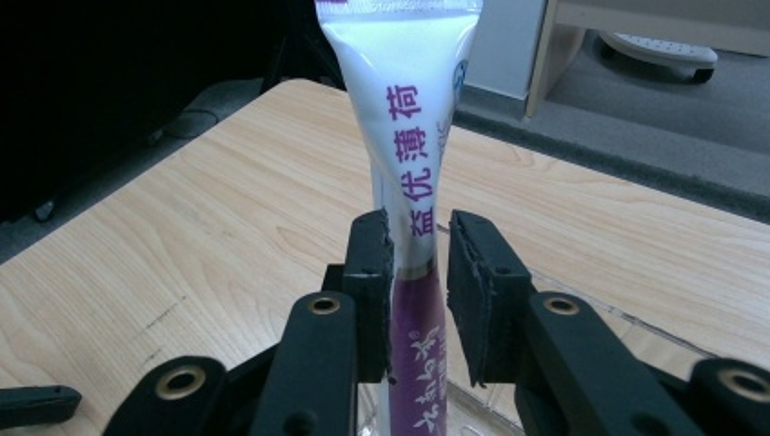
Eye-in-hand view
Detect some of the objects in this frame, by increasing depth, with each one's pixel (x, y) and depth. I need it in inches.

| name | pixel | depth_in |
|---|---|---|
| black plastic part | [596, 384] | 2.5 |
| black plastic part | [311, 384] | 2.5 |
| black plastic part | [184, 395] | 2.6 |
| black plastic part | [489, 287] | 3.5 |
| clear plastic tray | [489, 411] | 8.1 |
| white plastic device | [647, 49] | 55.4 |

